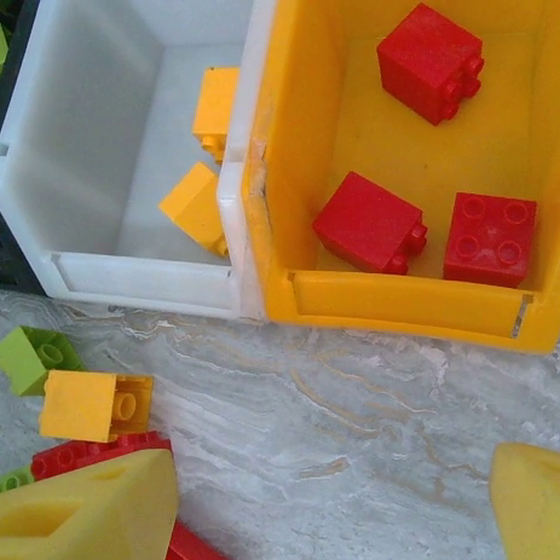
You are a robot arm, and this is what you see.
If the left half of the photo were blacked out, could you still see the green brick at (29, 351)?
No.

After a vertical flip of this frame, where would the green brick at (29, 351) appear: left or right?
Left.

